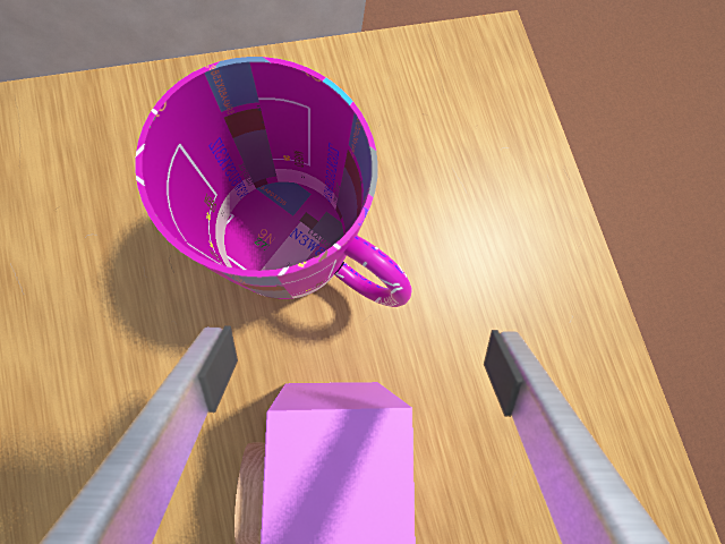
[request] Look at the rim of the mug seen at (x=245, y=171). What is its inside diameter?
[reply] 8 centimetres
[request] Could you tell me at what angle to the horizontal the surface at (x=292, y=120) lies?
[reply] 89 deg
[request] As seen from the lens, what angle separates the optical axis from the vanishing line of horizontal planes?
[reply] 78 deg
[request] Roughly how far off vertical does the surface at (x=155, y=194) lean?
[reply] 0 deg
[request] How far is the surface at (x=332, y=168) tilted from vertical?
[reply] 2 deg
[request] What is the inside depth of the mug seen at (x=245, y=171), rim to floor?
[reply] 11 centimetres
